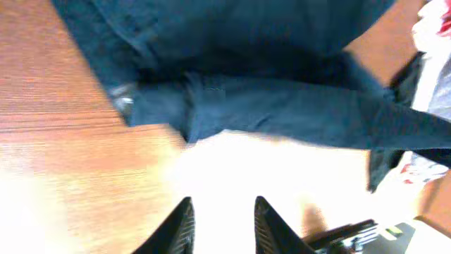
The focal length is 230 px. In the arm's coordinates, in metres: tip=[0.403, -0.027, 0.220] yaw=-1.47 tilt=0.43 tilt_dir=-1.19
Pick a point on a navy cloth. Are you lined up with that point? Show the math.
Navy cloth: pixel (282, 106)
Where the gripper would land: (155, 103)
Gap right in the image ≈ 0.145 m
Gap up in the image ≈ -0.006 m
Image right, in the arm's axes = (cos(yaw), sin(yaw)) = (cos(-1.47), sin(-1.47)) = (0.101, -0.995)
Image up, in the arm's axes = (-sin(yaw), cos(yaw)) = (0.995, 0.101)
Move = gap right · image right + gap up · image up = 0.145 · (0.101, -0.995) + (-0.006) · (0.995, 0.101) = (0.009, -0.145) m
Goal = tip + move = (0.403, -0.027) + (0.009, -0.145) = (0.412, -0.172) m
Length of the move = √(0.009² + (-0.145)²) = 0.145 m
Lined up (within 0.02 m)? 0.145 ≥ 0.02, so no
